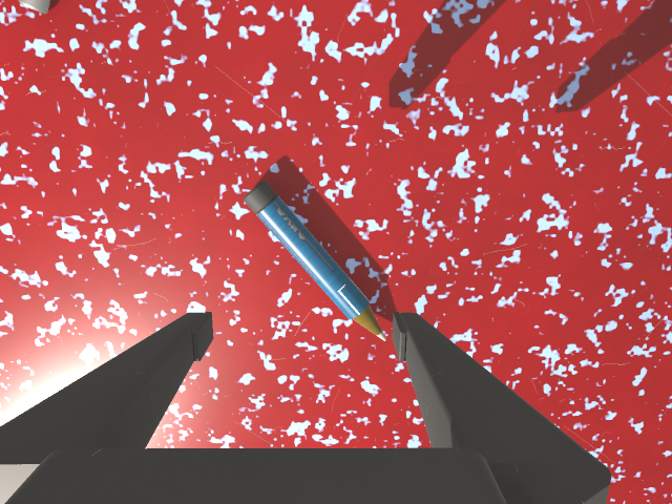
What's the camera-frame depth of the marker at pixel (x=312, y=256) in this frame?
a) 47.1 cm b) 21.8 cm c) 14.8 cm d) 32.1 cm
b) 21.8 cm

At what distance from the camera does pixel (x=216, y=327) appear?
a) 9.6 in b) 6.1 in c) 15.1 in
a) 9.6 in

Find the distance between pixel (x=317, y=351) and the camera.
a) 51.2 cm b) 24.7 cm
b) 24.7 cm

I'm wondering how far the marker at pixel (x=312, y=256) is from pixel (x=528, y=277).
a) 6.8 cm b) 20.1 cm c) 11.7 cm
c) 11.7 cm

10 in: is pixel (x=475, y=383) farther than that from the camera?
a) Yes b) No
b) No

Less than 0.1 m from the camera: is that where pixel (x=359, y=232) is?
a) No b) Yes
a) No

